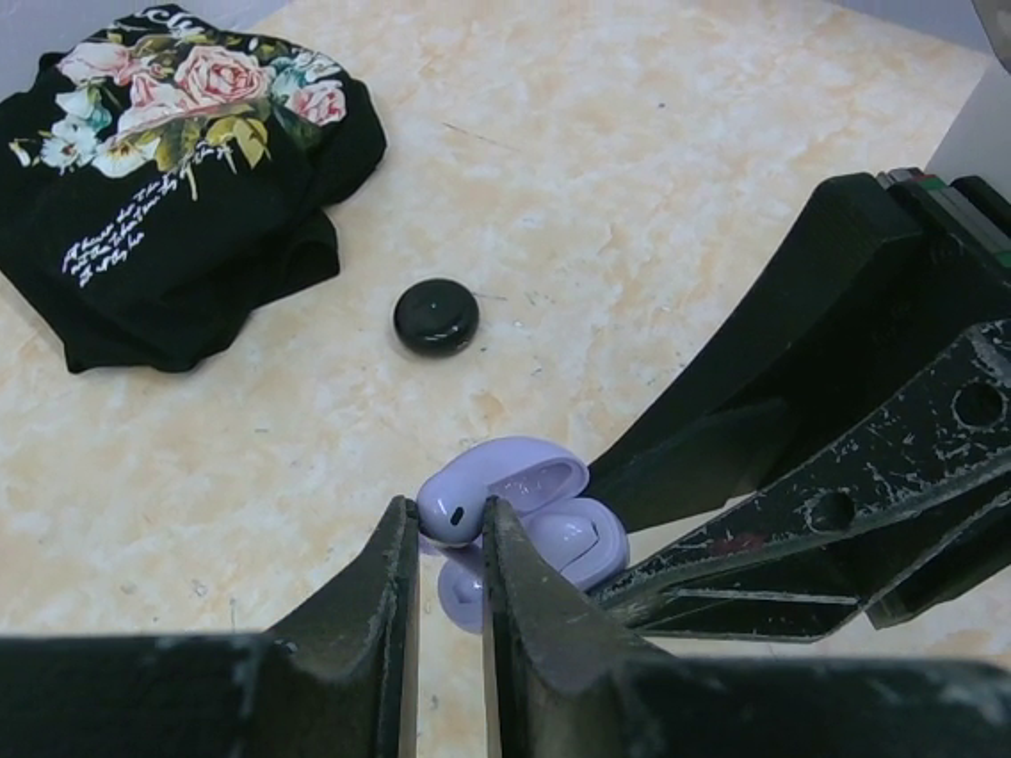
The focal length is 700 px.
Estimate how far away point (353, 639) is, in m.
0.077
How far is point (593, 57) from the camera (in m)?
0.515
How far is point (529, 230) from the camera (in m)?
0.436
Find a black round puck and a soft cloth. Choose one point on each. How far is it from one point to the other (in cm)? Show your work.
Black round puck: at (435, 312), depth ≈ 38.6 cm
Soft cloth: at (169, 159), depth ≈ 39.3 cm
Offset across the image ≈ 17.6 cm
Depth offset = 39.3 - 38.6 = 0.7 cm
Total distance = √(offset across the image² + depth offset²) = √(17.6² + 0.7²) = 17.6 cm
